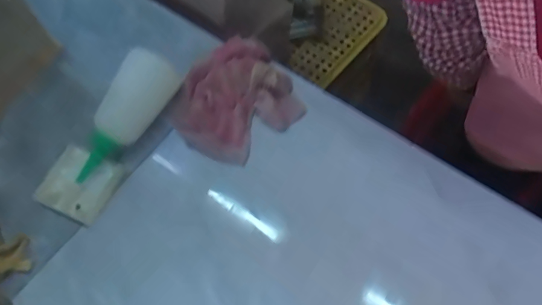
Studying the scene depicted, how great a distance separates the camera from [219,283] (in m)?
0.429

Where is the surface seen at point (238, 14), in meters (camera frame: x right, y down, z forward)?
(-0.047, -0.199, 0.628)

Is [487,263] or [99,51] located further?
[99,51]

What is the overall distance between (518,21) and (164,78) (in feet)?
1.298

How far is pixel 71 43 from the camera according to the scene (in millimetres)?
562

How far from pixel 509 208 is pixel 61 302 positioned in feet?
1.501

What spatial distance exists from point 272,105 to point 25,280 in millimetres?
309

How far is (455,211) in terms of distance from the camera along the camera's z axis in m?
0.446

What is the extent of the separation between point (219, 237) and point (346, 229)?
0.424ft

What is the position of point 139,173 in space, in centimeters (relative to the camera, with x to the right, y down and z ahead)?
(-14.4, 2.3, 47.8)

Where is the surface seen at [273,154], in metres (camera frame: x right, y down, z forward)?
(0.002, 0.002, 0.479)

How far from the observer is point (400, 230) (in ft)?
1.460

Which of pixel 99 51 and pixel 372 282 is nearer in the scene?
pixel 372 282

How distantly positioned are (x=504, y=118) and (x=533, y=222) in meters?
0.164

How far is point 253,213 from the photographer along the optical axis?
0.453 metres

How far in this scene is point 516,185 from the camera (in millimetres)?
683

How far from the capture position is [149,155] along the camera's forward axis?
0.482 metres

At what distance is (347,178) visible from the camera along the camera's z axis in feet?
1.518

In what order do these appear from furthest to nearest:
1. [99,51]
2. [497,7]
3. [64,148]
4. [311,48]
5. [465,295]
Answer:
[311,48] → [99,51] → [64,148] → [465,295] → [497,7]

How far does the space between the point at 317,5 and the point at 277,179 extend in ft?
2.254

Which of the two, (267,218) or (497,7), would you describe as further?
(267,218)

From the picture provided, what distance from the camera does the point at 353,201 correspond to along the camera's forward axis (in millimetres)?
453

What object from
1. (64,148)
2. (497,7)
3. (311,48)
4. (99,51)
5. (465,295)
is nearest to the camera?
(497,7)
